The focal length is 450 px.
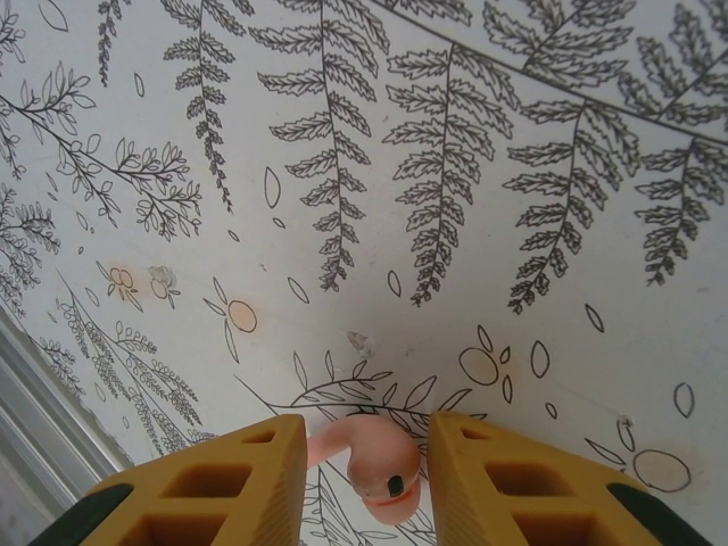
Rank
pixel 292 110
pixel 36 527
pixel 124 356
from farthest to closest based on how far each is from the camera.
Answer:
pixel 36 527
pixel 124 356
pixel 292 110

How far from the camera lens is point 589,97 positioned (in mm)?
63

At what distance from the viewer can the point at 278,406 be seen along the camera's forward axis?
112 millimetres

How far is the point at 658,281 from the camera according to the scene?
0.067m

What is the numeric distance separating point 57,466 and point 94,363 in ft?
0.244

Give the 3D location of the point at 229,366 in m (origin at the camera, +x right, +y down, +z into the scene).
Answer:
(-0.035, 0.025, 0.116)

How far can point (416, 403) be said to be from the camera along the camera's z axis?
9.3 cm

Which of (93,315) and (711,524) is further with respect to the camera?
(93,315)

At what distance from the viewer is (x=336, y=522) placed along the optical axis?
0.117 m

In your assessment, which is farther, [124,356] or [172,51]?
[124,356]

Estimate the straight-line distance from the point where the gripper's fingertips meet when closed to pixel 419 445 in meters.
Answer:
0.012

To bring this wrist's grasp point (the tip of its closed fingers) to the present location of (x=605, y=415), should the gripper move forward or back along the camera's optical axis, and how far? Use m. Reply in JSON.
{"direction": "back", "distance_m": 0.017}

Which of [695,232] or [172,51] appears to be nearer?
[695,232]

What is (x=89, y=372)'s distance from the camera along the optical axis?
0.148 m

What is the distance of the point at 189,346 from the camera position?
4.74 inches

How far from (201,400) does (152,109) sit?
3.03 inches

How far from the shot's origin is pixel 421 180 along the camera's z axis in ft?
0.256

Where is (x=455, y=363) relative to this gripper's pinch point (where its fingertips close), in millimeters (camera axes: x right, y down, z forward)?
(17, -17, -7)

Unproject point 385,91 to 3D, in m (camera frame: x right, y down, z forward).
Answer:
(0.003, -0.031, 0.076)

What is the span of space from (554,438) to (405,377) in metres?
0.030

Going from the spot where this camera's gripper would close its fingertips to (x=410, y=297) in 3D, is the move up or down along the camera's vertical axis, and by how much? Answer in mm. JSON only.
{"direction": "up", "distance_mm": 29}

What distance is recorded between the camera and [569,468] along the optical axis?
0.068 m

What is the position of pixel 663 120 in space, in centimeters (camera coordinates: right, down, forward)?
(4.1, -2.1, 6.1)

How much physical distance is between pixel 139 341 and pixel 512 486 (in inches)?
4.23

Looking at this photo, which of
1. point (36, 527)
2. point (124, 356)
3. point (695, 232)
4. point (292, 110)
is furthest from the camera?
point (36, 527)

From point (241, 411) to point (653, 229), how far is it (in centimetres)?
10.2

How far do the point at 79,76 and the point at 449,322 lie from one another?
10.5 centimetres
